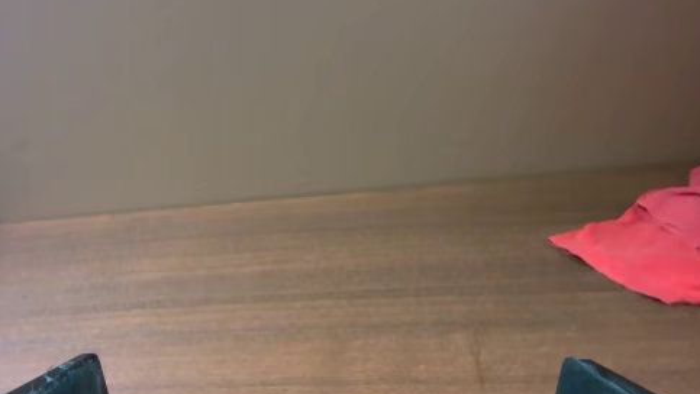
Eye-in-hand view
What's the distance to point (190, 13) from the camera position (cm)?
around 53.3 centimeters

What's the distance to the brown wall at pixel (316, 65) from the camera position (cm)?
around 55.6 centimeters

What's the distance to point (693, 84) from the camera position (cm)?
around 55.3 centimeters

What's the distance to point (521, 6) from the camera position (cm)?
around 51.9 centimeters

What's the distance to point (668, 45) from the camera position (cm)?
around 53.3 centimeters

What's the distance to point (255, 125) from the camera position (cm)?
around 59.3 centimeters

